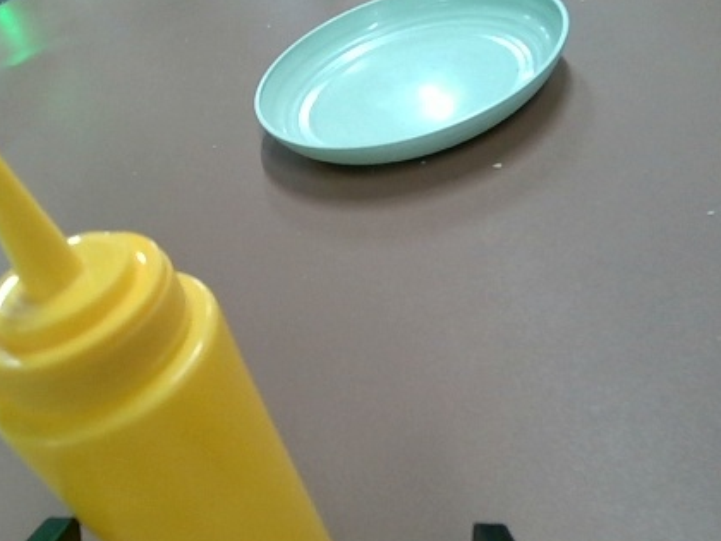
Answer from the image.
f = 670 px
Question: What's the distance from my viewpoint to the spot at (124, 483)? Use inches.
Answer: 4.2 inches

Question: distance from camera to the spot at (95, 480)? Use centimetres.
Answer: 10.5 centimetres

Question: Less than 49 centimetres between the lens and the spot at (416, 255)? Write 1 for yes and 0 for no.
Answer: 1

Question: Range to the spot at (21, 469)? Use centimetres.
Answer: 29.4 centimetres

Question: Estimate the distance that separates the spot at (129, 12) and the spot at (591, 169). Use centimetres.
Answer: 60.6 centimetres

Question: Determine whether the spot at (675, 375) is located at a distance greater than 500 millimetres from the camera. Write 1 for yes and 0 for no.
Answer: 0

